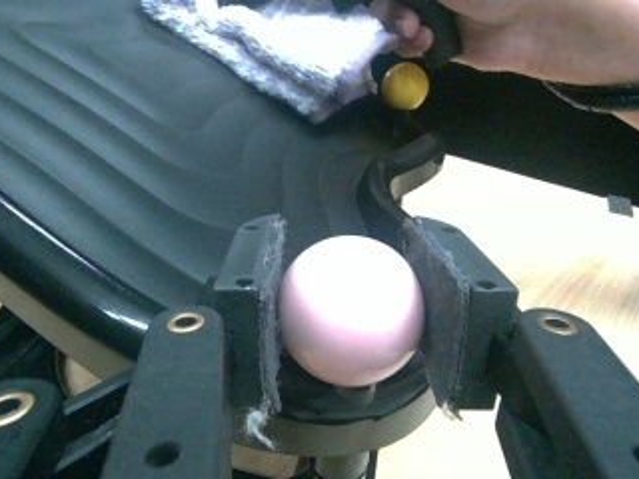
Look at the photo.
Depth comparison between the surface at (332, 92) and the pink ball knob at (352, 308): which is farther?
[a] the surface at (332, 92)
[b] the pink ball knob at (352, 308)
a
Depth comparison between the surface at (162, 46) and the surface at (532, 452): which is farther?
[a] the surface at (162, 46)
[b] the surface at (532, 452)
a
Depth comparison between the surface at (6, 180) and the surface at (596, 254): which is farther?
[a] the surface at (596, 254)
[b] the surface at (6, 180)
a
